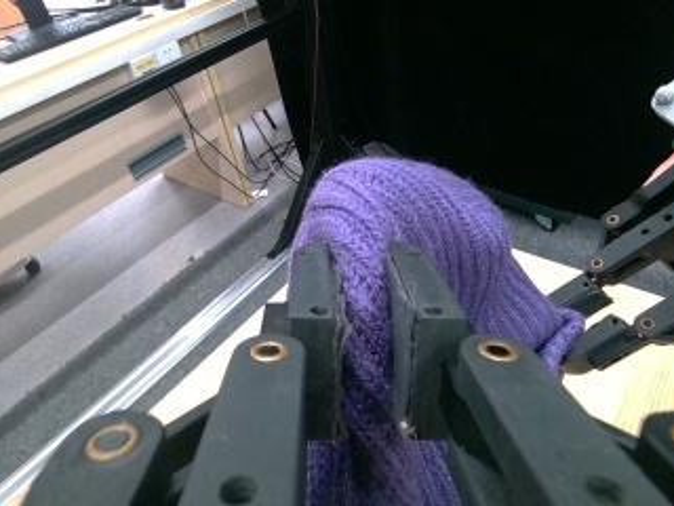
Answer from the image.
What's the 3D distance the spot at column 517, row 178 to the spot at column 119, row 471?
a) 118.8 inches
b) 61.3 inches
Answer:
b
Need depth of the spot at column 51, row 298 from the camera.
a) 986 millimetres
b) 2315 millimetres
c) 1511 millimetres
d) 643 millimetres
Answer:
c
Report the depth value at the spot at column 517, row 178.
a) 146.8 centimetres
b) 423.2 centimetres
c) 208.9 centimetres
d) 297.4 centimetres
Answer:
a
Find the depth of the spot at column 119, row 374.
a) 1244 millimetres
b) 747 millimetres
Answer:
a
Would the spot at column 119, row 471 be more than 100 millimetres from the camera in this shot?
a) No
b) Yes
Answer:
a
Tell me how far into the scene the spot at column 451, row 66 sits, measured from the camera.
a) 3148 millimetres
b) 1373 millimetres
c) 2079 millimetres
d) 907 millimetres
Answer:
b
